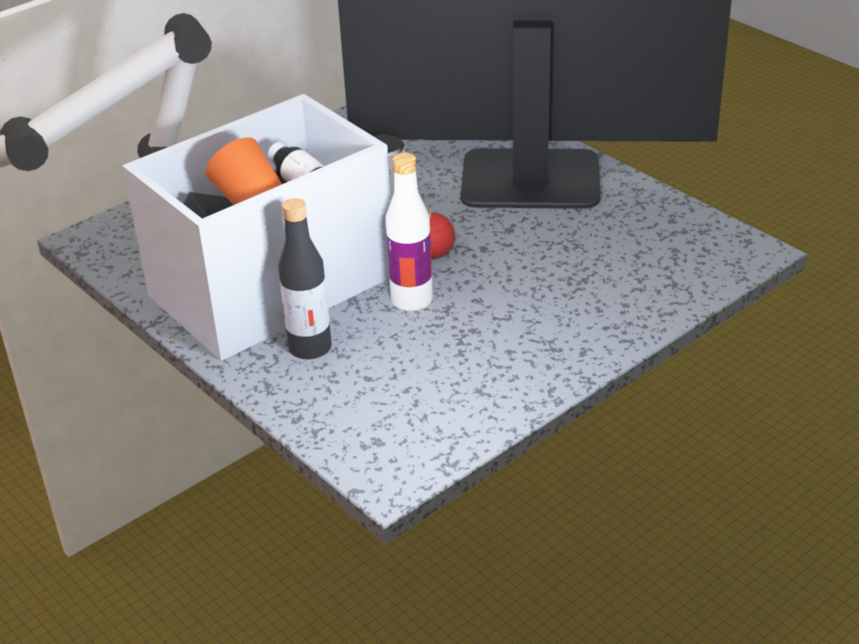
Prompt: Determine the physical width of the bottle at x=408, y=240. Answer in feet. Digits only.
Response: 0.2

Prompt: Does the cup at x=241, y=171 measure wider than 0.47 feet across? Answer yes or no.
Response: no

Prompt: Looking at this photo, what's the depth of the bottle at x=408, y=240 (feet)? Digits only.
Response: 6.2

